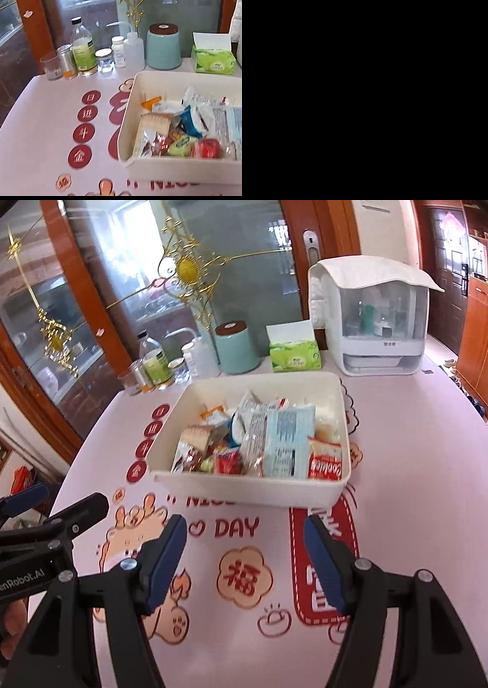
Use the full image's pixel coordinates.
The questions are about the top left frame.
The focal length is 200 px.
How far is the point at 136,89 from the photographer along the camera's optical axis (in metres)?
0.445

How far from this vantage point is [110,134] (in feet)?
1.455

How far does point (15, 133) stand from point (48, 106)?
125 mm

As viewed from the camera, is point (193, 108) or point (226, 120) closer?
point (226, 120)

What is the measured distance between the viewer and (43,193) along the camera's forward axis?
13.78 inches

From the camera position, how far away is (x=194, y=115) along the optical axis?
1.206 ft

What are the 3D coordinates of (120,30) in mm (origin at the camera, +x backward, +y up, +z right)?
(-669, 238, -9)

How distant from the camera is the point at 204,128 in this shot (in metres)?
0.350

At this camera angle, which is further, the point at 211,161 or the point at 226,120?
the point at 226,120

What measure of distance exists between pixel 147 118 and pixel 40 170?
0.256 m

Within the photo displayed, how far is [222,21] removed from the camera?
603mm

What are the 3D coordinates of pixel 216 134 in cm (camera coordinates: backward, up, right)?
(-30.6, -5.8, 16.0)

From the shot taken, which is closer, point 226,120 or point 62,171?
point 226,120

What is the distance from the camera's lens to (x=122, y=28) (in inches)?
26.20

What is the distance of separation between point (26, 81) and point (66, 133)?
162.1 centimetres

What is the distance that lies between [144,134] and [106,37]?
440 mm

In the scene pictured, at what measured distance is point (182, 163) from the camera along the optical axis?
272 millimetres
